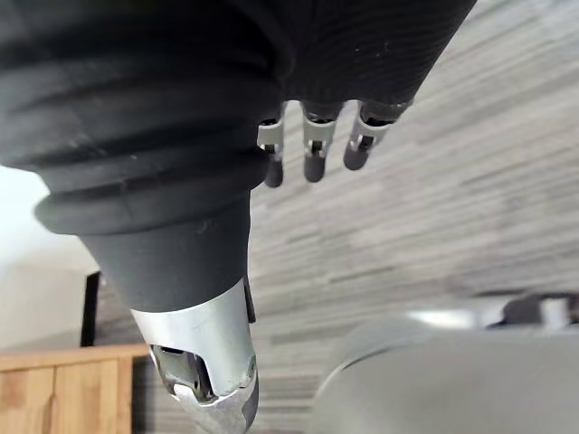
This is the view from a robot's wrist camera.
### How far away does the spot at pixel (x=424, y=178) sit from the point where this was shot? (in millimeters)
Around 595 mm.

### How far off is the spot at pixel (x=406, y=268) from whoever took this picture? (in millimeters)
Around 569 mm.

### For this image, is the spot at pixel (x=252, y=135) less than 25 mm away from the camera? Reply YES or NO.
NO.

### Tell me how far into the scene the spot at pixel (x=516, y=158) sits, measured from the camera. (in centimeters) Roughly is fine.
Around 52 cm.

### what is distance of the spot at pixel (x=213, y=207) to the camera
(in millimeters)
Around 57 mm.

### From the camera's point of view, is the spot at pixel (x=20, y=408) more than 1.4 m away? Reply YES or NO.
NO.

